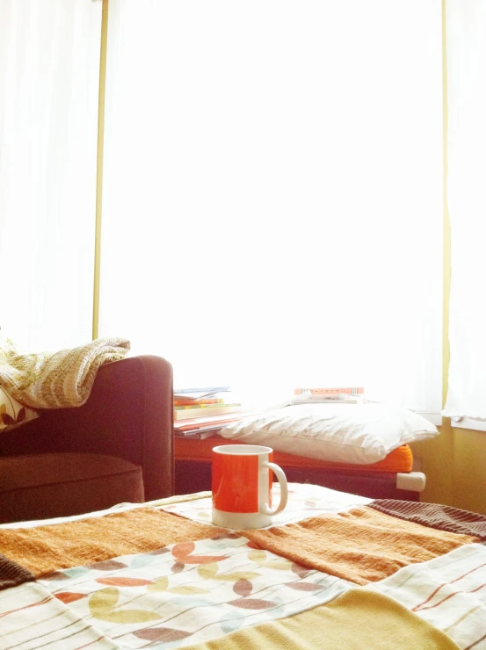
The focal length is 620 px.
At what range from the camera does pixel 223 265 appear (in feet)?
8.62

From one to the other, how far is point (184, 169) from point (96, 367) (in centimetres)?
139

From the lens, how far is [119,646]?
1.54 ft

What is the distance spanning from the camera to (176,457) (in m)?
1.98

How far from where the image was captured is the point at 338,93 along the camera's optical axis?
7.98 ft

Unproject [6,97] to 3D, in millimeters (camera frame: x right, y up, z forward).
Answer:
(-1029, 989, 2703)

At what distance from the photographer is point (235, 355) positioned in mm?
2539

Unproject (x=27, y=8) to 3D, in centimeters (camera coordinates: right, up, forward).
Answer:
(-97, 143, 279)

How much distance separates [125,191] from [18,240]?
0.54 meters

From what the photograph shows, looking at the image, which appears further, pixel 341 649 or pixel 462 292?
pixel 462 292

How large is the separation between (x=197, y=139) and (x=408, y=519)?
7.46ft

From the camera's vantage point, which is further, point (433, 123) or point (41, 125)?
point (41, 125)

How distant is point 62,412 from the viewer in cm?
171

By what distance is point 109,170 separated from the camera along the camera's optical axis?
9.95 feet

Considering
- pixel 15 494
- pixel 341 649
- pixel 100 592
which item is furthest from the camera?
pixel 15 494

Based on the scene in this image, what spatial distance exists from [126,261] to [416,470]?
61.5 inches

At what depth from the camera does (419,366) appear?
2182 mm

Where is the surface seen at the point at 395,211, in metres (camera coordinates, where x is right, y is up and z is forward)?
(0.56, 0.41, 2.26)

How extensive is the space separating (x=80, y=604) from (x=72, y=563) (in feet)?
0.38

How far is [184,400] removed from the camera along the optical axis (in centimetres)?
212

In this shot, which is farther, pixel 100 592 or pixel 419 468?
pixel 419 468

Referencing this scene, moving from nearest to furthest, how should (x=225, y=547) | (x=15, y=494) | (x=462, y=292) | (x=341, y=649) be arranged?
1. (x=341, y=649)
2. (x=225, y=547)
3. (x=15, y=494)
4. (x=462, y=292)

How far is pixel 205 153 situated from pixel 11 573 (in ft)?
7.77
